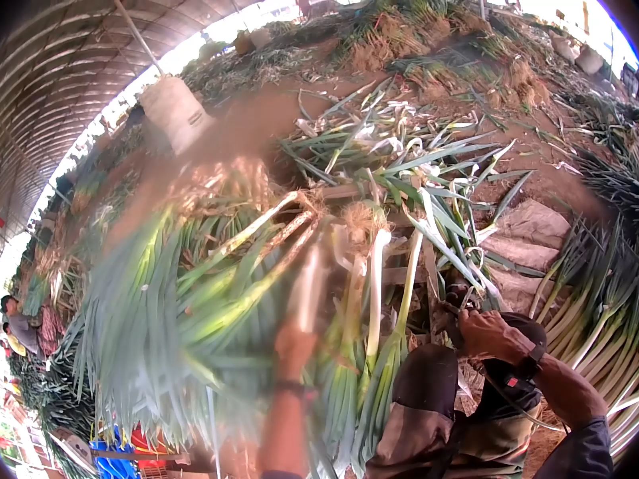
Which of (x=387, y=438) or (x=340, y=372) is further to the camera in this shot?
(x=340, y=372)

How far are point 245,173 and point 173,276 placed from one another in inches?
20.32

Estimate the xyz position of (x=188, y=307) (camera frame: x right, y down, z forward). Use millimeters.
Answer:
(-279, 142, 456)

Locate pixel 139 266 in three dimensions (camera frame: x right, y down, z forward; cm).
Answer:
(-42.9, 5.9, 46.9)

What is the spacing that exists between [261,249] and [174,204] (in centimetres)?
33.0

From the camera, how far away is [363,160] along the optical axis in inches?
44.70

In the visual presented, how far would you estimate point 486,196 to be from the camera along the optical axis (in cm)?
92.4

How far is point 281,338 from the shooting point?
0.487m

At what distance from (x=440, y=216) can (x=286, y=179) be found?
85.5cm

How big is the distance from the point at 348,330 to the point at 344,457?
0.329 m

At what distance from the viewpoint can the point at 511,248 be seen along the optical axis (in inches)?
29.16

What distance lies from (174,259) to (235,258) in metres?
0.153

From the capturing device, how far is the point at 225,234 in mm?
627

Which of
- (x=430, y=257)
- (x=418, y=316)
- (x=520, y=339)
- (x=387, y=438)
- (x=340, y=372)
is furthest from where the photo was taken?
(x=418, y=316)

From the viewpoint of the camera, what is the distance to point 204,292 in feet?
1.602

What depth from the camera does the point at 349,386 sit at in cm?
46.9

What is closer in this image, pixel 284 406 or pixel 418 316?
pixel 284 406

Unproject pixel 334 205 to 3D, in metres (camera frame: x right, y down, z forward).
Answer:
(0.061, -0.138, 0.993)

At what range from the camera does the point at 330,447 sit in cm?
40.9

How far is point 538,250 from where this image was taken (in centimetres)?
68.4

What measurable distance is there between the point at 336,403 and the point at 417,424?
7.87 inches

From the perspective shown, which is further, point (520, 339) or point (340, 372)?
point (340, 372)

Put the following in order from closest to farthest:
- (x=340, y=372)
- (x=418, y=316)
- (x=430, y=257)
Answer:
(x=340, y=372)
(x=430, y=257)
(x=418, y=316)
